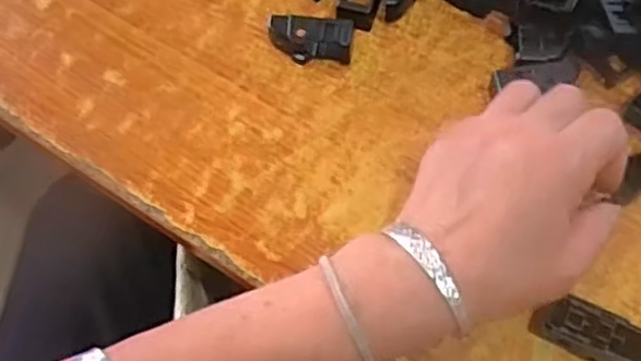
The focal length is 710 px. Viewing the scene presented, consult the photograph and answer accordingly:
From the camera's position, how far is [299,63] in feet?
1.381

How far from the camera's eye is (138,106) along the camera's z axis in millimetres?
416

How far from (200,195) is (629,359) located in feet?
0.761

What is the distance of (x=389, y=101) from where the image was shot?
0.410 m

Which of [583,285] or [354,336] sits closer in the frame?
[354,336]

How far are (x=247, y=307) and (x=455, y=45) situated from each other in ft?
0.699

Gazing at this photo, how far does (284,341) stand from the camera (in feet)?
0.950

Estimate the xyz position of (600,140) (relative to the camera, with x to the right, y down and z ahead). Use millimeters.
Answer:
(127, -18, 316)

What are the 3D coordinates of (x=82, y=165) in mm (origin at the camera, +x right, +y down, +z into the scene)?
(-133, -9, 406)

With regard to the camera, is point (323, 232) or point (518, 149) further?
point (323, 232)

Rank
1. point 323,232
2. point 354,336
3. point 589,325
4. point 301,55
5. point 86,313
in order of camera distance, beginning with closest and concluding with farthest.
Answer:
point 354,336 < point 589,325 < point 323,232 < point 301,55 < point 86,313

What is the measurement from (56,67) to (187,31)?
3.11 inches

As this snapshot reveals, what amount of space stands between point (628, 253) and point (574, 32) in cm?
12.9

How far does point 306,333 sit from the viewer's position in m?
0.291

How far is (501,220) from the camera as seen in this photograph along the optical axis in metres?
0.303

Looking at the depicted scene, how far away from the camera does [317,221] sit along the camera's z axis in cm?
38.3

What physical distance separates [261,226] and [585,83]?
0.202 metres

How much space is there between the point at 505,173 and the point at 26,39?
11.74 inches

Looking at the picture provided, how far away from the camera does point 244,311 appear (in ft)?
0.989

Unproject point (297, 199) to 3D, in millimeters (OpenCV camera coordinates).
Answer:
(-12, 10, 387)

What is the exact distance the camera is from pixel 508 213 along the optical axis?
303mm

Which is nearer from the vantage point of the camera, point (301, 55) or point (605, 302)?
point (605, 302)

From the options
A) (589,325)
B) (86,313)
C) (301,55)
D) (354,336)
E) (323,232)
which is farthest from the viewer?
(86,313)
